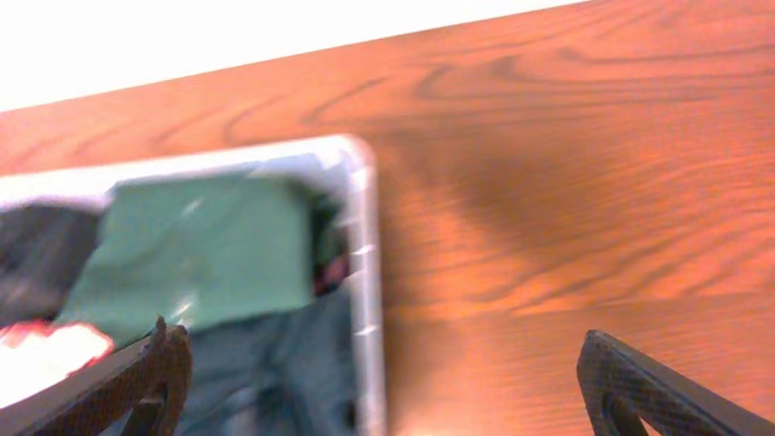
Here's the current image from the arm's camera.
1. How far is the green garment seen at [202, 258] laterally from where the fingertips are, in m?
left 0.125m
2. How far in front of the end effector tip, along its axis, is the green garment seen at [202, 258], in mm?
160mm
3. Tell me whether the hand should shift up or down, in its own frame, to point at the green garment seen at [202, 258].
down
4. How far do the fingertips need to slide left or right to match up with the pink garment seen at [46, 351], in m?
left 0.217m
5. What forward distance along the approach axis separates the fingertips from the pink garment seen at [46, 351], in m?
0.117m
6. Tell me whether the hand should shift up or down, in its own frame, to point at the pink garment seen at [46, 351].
down
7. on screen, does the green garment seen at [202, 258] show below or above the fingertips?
above
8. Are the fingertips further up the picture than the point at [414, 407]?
yes
